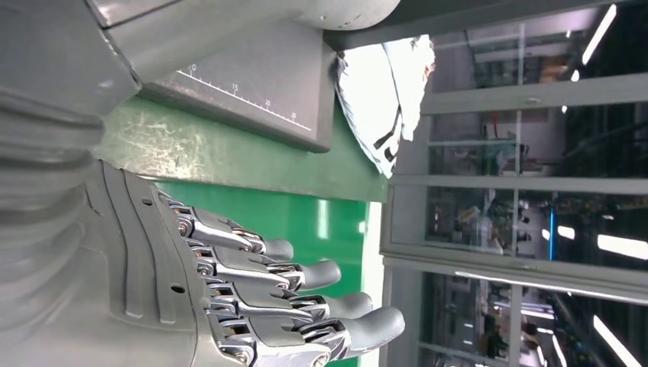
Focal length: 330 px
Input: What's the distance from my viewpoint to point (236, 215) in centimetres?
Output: 38.1 centimeters.
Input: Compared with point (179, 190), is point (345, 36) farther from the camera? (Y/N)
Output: Y
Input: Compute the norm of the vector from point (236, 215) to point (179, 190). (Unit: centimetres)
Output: 8.5 centimeters
